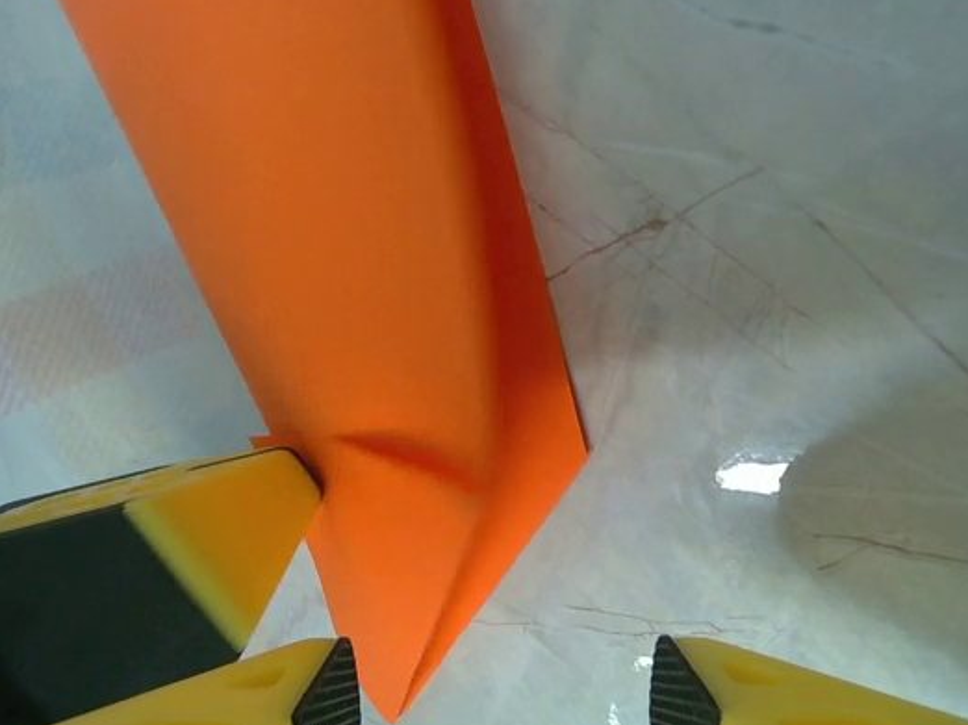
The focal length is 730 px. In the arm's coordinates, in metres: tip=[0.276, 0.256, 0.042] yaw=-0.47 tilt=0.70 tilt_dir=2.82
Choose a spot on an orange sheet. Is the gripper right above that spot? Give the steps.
Orange sheet: at (305, 99)
Spot straight below the gripper: (634, 537)
Gap right in the picture ≈ -0.058 m
Gap up in the picture ≈ 0.060 m
Picture right, in the arm's axes = (cos(yaw), sin(yaw)) = (cos(-0.47), sin(-0.47)) = (0.892, -0.453)
Picture up, in the arm's axes = (-sin(yaw), cos(yaw)) = (0.453, 0.892)
Move = gap right * picture right + gap up * picture up = -0.058 * (0.892, -0.453) + 0.060 * (0.453, 0.892) = (-0.025, 0.080) m
Target = tip + move = (0.276, 0.256) + (-0.025, 0.080) = (0.251, 0.336) m
Length of the move = sqrt((-0.025)^2 + 0.080^2) = 0.084 m
Lined up (within 0.02 m)? 0.084 >= 0.02, so no
